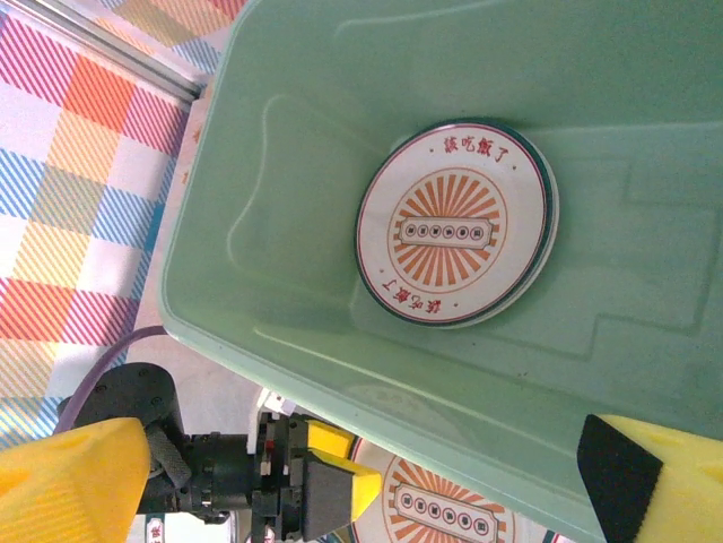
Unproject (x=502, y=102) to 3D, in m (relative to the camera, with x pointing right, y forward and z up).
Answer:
(0.113, 0.343, 0.132)

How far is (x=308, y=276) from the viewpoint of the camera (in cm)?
40.5

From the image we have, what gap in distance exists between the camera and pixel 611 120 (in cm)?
32.2

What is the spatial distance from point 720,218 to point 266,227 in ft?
1.04

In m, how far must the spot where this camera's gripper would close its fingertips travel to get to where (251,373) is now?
0.15

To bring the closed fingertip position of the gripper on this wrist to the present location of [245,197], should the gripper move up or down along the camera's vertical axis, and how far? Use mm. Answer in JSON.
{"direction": "up", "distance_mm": 94}

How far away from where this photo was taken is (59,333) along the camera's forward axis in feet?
2.28

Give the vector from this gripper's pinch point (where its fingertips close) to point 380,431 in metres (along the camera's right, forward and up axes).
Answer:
(0.008, 0.089, -0.030)

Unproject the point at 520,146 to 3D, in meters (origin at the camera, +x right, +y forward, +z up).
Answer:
(0.127, 0.341, 0.098)

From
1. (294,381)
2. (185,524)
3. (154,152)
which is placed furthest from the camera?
(154,152)

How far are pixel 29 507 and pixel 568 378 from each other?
32.1 centimetres

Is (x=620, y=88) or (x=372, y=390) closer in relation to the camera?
(x=372, y=390)

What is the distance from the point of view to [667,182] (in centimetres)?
30.1

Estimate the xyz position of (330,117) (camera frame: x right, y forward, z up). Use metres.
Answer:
(-0.023, 0.388, 0.136)

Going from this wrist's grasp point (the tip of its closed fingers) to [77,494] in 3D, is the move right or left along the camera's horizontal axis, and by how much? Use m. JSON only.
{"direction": "left", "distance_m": 0.047}

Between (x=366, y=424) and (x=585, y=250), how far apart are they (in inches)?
9.00

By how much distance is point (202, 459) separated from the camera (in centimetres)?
32.3

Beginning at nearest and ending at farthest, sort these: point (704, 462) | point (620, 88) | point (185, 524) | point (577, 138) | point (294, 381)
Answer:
point (704, 462) < point (294, 381) < point (620, 88) < point (577, 138) < point (185, 524)

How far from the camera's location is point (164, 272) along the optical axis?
30.8 centimetres

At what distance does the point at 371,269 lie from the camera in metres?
0.41

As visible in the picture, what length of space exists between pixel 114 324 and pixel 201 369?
28.2cm

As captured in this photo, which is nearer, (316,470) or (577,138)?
(316,470)

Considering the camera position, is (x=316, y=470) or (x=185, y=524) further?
(x=185, y=524)

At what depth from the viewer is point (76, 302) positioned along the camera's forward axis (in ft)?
2.33

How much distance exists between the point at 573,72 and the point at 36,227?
0.72 meters

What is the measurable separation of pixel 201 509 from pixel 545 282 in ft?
1.00

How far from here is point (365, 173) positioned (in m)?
0.43
